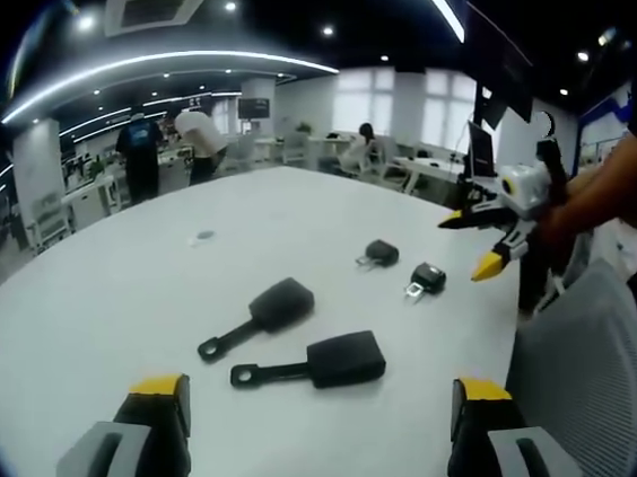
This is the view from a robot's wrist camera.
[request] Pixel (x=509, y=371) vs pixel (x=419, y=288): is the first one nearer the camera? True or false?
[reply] true
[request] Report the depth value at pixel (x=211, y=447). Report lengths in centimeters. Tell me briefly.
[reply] That's 13.3 cm.
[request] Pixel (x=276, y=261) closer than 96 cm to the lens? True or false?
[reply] true
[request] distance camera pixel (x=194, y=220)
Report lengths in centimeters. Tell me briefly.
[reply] It's 59.4 cm away.
